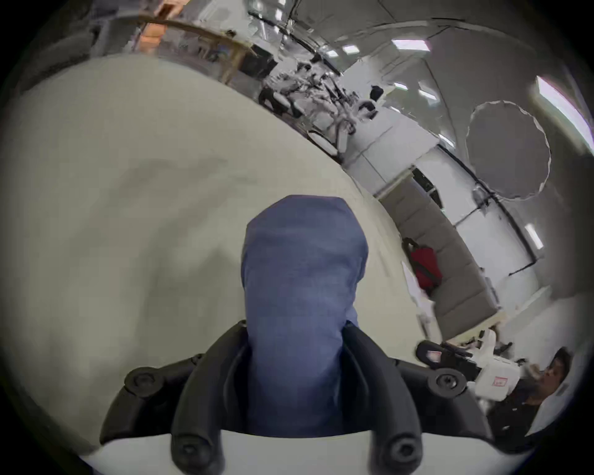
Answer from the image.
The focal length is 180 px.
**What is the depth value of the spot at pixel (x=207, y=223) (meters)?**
0.188 m

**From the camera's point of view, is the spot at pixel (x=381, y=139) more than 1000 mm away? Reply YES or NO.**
YES

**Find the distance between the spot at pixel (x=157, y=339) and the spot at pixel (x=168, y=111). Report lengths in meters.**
0.400 m

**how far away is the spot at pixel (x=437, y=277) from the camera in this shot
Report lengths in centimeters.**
70.5 cm

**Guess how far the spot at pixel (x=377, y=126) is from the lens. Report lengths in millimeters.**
2940 mm

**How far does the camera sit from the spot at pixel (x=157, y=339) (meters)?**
0.094 m

